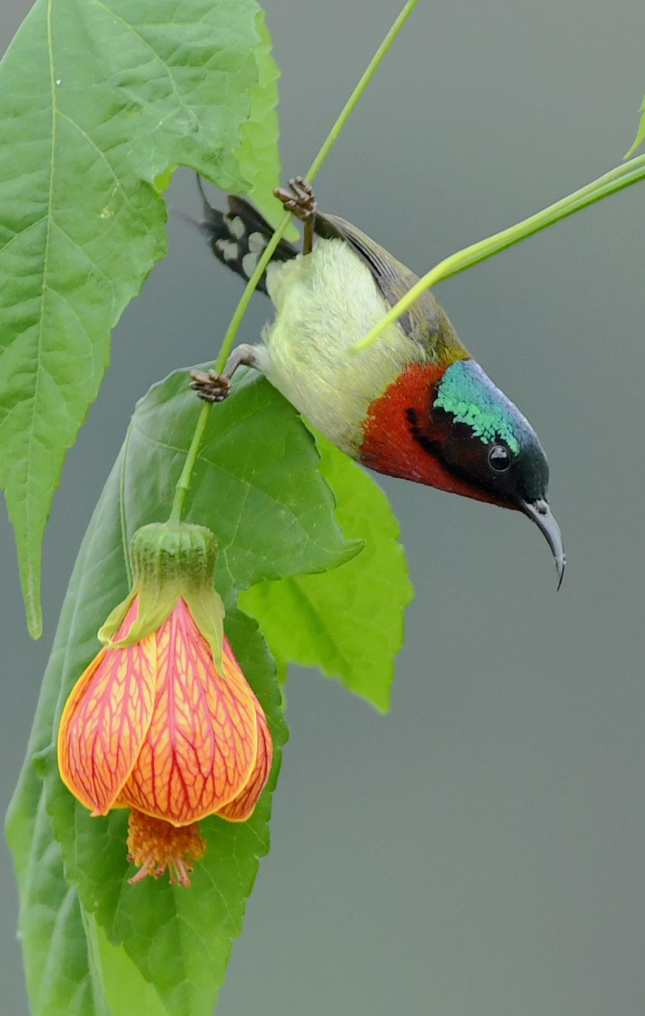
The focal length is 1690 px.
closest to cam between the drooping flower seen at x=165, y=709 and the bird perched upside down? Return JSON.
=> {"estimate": "drooping flower"}
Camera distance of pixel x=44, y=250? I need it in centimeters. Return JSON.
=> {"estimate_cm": 25}
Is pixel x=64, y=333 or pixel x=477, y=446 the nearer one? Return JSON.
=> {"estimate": "pixel x=64, y=333"}
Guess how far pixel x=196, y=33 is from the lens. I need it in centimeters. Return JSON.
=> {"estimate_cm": 26}
